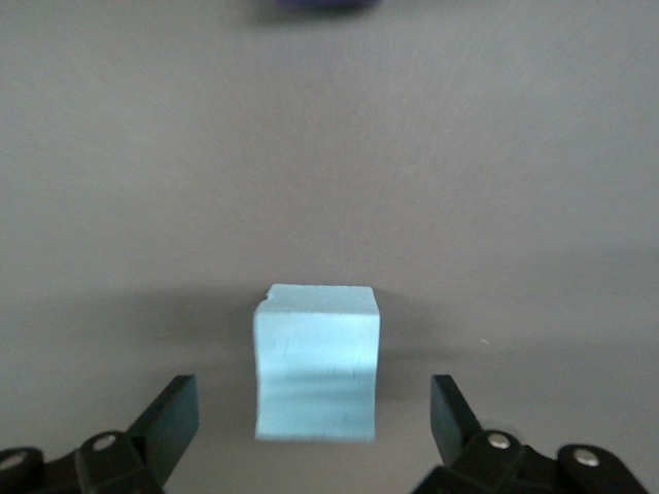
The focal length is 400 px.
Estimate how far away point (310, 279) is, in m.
0.239
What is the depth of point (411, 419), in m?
0.250
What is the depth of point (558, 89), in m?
0.225
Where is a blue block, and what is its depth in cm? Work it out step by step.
Location: (316, 333)
Endpoints: (257, 361), (376, 363)
Apparent span = √((376 − 257)² + (363 − 361)²) = 119 px
Physical span ≈ 5.4 cm
Depth = focal length × physical span / apparent span = 400 × 5.4 / 119 = 18.2 cm
